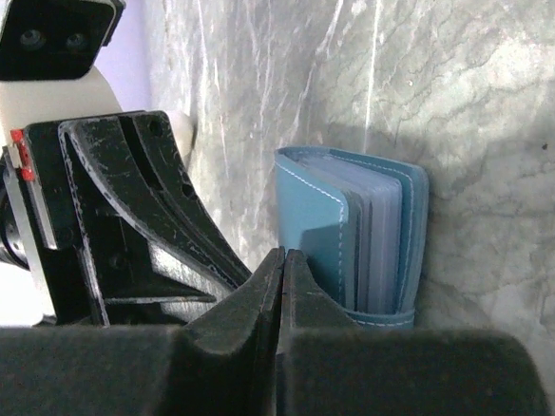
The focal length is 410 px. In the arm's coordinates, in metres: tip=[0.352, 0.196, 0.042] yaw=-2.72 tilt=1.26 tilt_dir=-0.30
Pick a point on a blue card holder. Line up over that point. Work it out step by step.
Blue card holder: at (318, 209)
Spot straight below the gripper: (357, 247)
Offset right in the picture ≈ 0.016 m, after correcting for the viewing angle (in raw pixels, the point is left of the landing spot)
Offset up in the picture ≈ 0.020 m
Picture right, in the arm's axes = (cos(yaw), sin(yaw)) = (cos(-2.72), sin(-2.72)) = (-0.912, -0.409)
Picture up, in the arm's axes = (-sin(yaw), cos(yaw)) = (0.409, -0.912)
Move = offset right * picture right + offset up * picture up = 0.016 * (-0.912, -0.409) + 0.020 * (0.409, -0.912) = (-0.006, -0.025) m
Goal = tip + move = (0.352, 0.196) + (-0.006, -0.025) = (0.346, 0.171) m
Length of the move = sqrt((-0.006)^2 + (-0.025)^2) = 0.026 m
Already lined up (within 0.02 m)? 0.026 >= 0.02, so no
